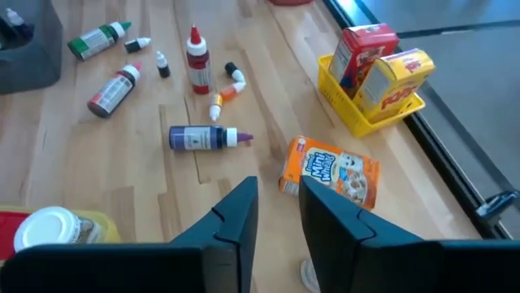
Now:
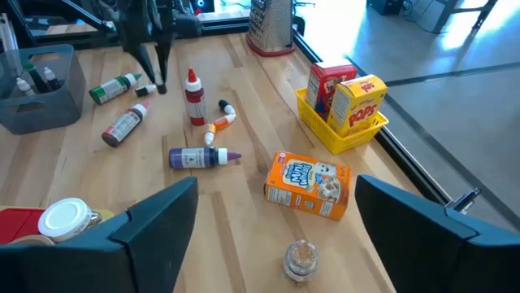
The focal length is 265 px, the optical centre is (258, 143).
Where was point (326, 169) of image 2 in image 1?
[351, 162]
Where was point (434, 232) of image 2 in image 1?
on the gripper
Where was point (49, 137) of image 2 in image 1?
[24, 101]
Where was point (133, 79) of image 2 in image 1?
[121, 29]
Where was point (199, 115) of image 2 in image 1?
[203, 82]
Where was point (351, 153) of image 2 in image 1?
[375, 137]
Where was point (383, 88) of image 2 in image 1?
[430, 67]
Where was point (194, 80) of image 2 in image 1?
[198, 41]
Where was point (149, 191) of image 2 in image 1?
[147, 176]
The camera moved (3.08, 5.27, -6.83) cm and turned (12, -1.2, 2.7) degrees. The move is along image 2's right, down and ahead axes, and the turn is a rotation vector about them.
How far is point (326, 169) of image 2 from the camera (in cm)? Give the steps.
Match in image 1: (351, 162)
Lens distortion: small
Corrected for the turn = (351, 162) rotated by (-12, 1.2, -2.7) degrees = (363, 215)
Disparity in y = 215 - 169 = 46 px
Pixels from centre = 215 - 143 = 72 px
Depth = (focal length * move down - pixels from centre * move ahead) / disparity = (265 * 5.27 - 72 * (-6.83)) / 46 = (1396.55 - (-491.76)) / 46 = 1888.31 / 46 = 41.1 cm
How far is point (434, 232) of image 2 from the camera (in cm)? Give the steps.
Match in image 1: it moves with the camera, so can't triangulate
Depth by eye: about 6.7 cm
